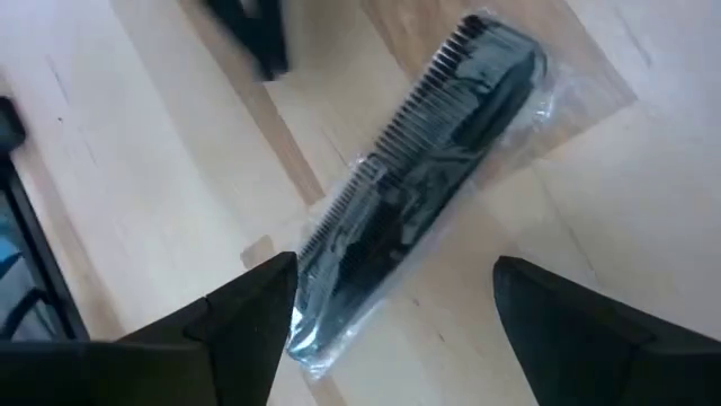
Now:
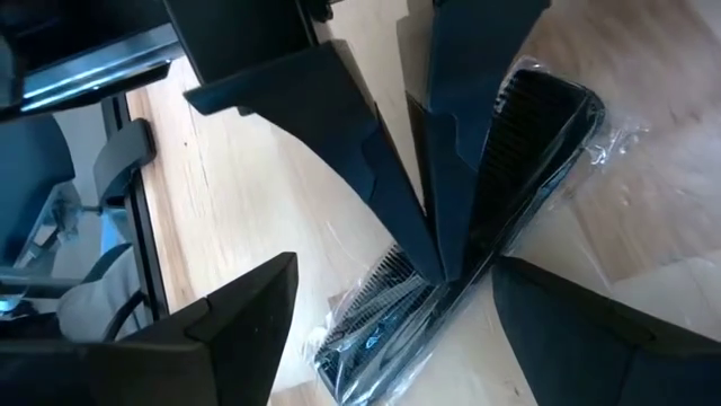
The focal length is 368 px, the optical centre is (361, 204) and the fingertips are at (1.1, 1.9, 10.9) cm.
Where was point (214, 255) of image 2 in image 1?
[115, 234]
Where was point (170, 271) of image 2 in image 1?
[68, 260]
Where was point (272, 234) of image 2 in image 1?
[174, 203]
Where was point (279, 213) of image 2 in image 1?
[179, 181]
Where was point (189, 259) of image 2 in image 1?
[88, 244]
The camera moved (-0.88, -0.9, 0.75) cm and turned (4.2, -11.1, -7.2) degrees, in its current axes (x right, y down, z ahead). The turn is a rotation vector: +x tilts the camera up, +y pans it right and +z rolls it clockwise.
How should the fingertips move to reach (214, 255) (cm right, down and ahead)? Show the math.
In image 1: (115, 234)
Lens distortion: small
With the camera's turn undone = (115, 234) rotated by (-4.2, 11.1, 7.2) degrees = (203, 233)
Shift in y = 233 - 255 = -22 px
Pixels from centre = 233 - 204 = 29 px
Depth = (focal length × move down - pixels from centre × move ahead) / shift = (368 × (-0.9) - 29 × 0.75) / (-22) = (-331.2 - 21.75) / (-22) = -352.95 / (-22) = 16.0 cm
Right of the camera = (x - centre x) × depth / focal length = (214 - 361) × 16.0 / 368 = -6.4 cm
Down from the camera = (y - centre y) × depth / focal length = (255 - 204) × 16.0 / 368 = 2.2 cm
From the fingertips = (right, down, depth) - fingertips = (-6.4, 2.2, 16.0) - (1.1, 1.9, 10.9) = (-7.5, 0.3, 5.1) cm
Between the fingers? no
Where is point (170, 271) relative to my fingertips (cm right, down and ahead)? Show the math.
In image 1: (68, 260)
Lens distortion: small
With the camera's turn undone = (68, 260) rotated by (-4.2, 11.1, 7.2) degrees = (162, 250)
Shift in y = 250 - 271 = -21 px
Pixels from centre = 250 - 204 = 46 px
Depth = (focal length × move down - pixels from centre × move ahead) / shift = (368 × (-0.9) - 46 × 0.75) / (-21) = (-331.2 - 34.5) / (-21) = -365.7 / (-21) = 17.4 cm
Right of the camera = (x - centre x) × depth / focal length = (170 - 361) × 17.4 / 368 = -9.0 cm
Down from the camera = (y - centre y) × depth / focal length = (271 - 204) × 17.4 / 368 = 3.2 cm
From the fingertips = (right, down, depth) - fingertips = (-9.0, 3.2, 17.4) - (1.1, 1.9, 10.9) = (-10.1, 1.3, 6.5) cm
Between the fingers? no
